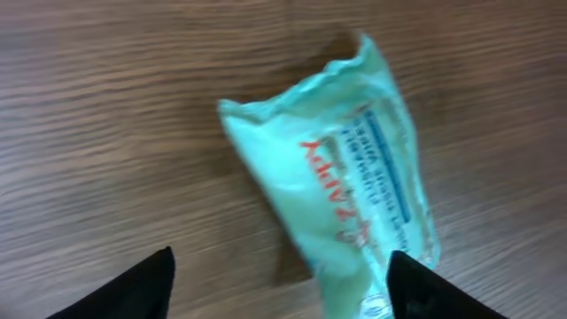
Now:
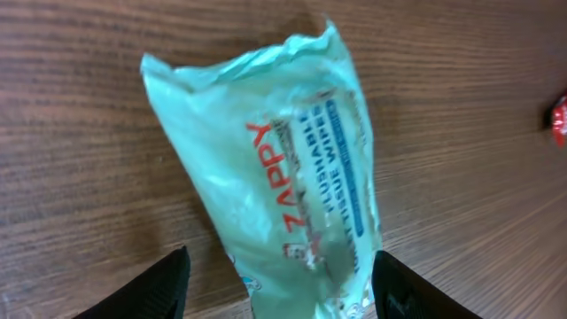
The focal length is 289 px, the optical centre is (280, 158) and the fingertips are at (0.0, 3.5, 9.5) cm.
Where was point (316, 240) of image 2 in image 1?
[365, 228]
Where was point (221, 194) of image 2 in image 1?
[286, 197]
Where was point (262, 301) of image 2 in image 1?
[327, 279]
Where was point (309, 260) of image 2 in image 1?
[360, 243]
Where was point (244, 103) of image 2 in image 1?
[298, 126]
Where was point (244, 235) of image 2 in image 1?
[306, 226]
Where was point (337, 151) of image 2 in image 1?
[379, 152]
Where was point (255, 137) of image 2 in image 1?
[308, 152]
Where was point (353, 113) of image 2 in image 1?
[392, 117]
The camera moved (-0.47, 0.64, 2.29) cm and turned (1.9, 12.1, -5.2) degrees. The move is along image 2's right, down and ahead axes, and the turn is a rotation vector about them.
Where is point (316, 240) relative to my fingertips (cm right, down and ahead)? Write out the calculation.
Same point in image 1: (365, 228)
Lens distortion: small
With the camera's turn undone = (365, 228) rotated by (-1.9, -12.1, 5.2) degrees = (295, 240)
Disparity in x = 295 - 316 = -21 px
Pixels from centre = 295 - 280 = 15 px
Depth = (focal length * move right - pixels from centre * move ahead) / disparity = (289 * (-0.47) - 15 * 2.29) / (-21) = (-135.83 - 34.35) / (-21) = -170.18 / (-21) = 8.1 cm
Right of the camera = (x - centre x) * depth / focal length = (316 - 280) * 8.1 / 289 = 1.0 cm
Down from the camera = (y - centre y) * depth / focal length = (240 - 158) * 8.1 / 289 = 2.3 cm
From the fingertips = (right, down, depth) - fingertips = (1.0, 2.3, 8.1) - (0.0, 3.5, 9.5) = (1.0, -1.2, -1.4) cm
Between the fingers? maybe
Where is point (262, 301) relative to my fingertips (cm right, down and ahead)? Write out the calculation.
Same point in image 1: (327, 279)
Lens distortion: small
With the camera's turn undone = (327, 279) rotated by (-1.9, -12.1, 5.2) degrees = (254, 290)
Disparity in y = 290 - 301 = -11 px
Pixels from centre = 290 - 158 = 132 px
Depth = (focal length * move down - pixels from centre * move ahead) / disparity = (289 * 0.64 - 132 * 2.29) / (-11) = (184.96 - 302.28) / (-11) = -117.32 / (-11) = 10.7 cm
Right of the camera = (x - centre x) * depth / focal length = (262 - 280) * 10.7 / 289 = -0.7 cm
Down from the camera = (y - centre y) * depth / focal length = (301 - 158) * 10.7 / 289 = 5.3 cm
From the fingertips = (right, down, depth) - fingertips = (-0.7, 5.3, 10.7) - (0.0, 3.5, 9.5) = (-0.7, 1.8, 1.2) cm
Between the fingers? no
